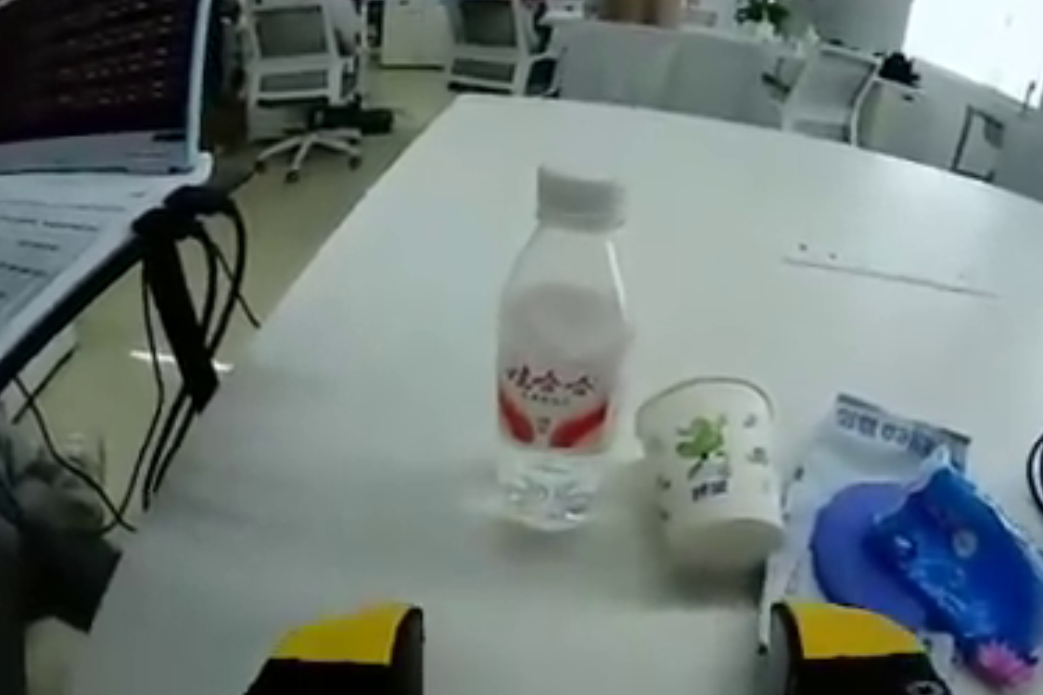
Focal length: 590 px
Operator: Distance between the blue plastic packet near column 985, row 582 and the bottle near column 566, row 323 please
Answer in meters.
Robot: 0.256 meters.
